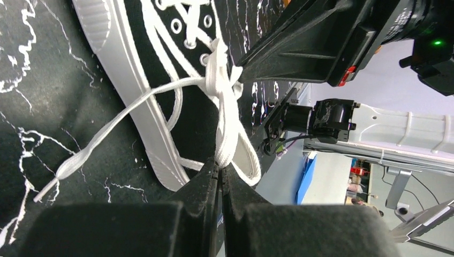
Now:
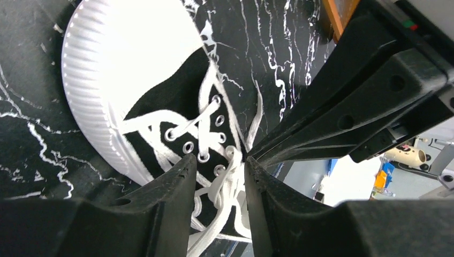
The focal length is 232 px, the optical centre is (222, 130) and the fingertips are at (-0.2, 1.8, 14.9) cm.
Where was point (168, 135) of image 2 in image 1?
[159, 2]
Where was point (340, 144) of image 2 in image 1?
[321, 54]
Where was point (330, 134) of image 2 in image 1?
[316, 18]
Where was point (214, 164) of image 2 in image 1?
[200, 53]
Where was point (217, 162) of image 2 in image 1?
[203, 51]
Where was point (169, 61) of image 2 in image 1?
out of view
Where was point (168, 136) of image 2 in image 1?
[159, 2]
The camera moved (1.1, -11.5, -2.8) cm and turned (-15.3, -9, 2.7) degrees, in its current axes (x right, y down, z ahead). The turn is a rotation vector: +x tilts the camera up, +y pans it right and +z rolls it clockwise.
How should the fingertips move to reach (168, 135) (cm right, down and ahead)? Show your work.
Match in image 1: (159, 2)
Lens distortion: small
Corrected for the turn = (159, 2) rotated by (15.3, 9, -2.7) degrees = (179, -85)
Parallax in y = -85 - 135 = -220 px
Pixels from centre = -85 - 130 = -215 px
Depth = (focal length * move down - pixels from centre * move ahead) / parallax = (232 * (-11.5) - (-215) * (-2.8)) / (-220) = (-2668 - 602) / (-220) = -3270 / (-220) = 14.9 cm
Right of the camera = (x - centre x) * depth / focal length = (168 - 222) * 14.9 / 232 = -3.5 cm
Down from the camera = (y - centre y) * depth / focal length = (135 - 130) * 14.9 / 232 = 0.3 cm
From the fingertips = (right, down, depth) - fingertips = (-3.5, 0.3, 14.9) - (-0.2, 1.8, 14.9) = (-3.3, -1.5, 0.0) cm
Between the fingers? maybe
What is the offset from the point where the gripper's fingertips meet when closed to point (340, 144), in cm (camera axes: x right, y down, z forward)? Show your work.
Match in image 1: (321, 54)
Lens distortion: small
Corrected for the turn = (321, 54) rotated by (15.3, 9, -2.7) degrees = (381, -42)
Parallax in y = -42 - 144 = -186 px
Pixels from centre = -42 - 130 = -172 px
Depth = (focal length * move down - pixels from centre * move ahead) / parallax = (232 * (-11.5) - (-172) * (-2.8)) / (-186) = (-2668 - 481.6) / (-186) = -3149.6 / (-186) = 16.9 cm
Right of the camera = (x - centre x) * depth / focal length = (340 - 222) * 16.9 / 232 = 8.6 cm
Down from the camera = (y - centre y) * depth / focal length = (144 - 130) * 16.9 / 232 = 1.0 cm
From the fingertips = (right, down, depth) - fingertips = (8.6, 1.0, 16.9) - (-0.2, 1.8, 14.9) = (8.8, -0.8, 2.0) cm
Between the fingers? no
